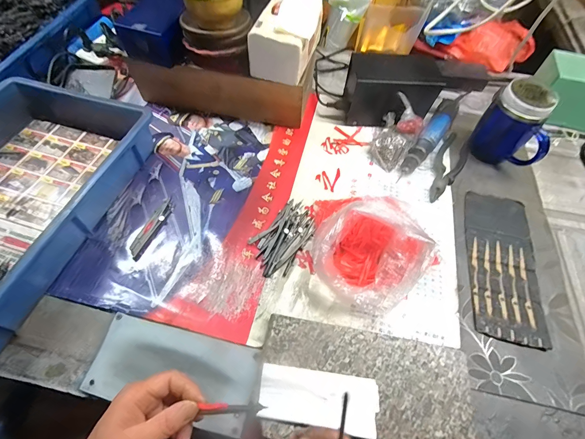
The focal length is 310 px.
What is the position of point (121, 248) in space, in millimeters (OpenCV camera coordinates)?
(-261, 44, 473)

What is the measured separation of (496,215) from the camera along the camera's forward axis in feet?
1.697

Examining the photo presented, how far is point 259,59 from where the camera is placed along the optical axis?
1.679 feet

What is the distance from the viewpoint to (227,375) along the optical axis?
1.246 feet

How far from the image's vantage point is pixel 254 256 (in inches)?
18.49

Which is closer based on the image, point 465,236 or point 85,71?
point 465,236

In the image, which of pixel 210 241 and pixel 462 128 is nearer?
pixel 210 241

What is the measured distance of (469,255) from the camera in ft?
1.578

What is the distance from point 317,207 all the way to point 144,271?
284mm

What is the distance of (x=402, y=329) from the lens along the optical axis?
42.1 centimetres

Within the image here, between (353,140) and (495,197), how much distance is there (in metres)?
0.268

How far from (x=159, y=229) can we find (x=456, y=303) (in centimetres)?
46.0

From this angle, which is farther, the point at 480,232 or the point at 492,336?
the point at 480,232

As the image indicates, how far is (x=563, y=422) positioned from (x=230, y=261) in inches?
18.12

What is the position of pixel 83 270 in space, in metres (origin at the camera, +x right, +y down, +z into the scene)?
(-0.304, 0.074, 0.451)

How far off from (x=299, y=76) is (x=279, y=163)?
0.496 ft

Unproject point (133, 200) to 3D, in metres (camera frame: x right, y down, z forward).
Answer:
(-0.267, -0.032, 0.520)

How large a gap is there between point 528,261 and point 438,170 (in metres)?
0.202

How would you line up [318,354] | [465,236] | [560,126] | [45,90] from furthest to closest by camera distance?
[560,126] → [45,90] → [465,236] → [318,354]

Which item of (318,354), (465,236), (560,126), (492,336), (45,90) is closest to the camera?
(318,354)

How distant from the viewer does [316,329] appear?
0.392 meters

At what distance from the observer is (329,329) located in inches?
15.41

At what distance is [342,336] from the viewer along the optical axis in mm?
387
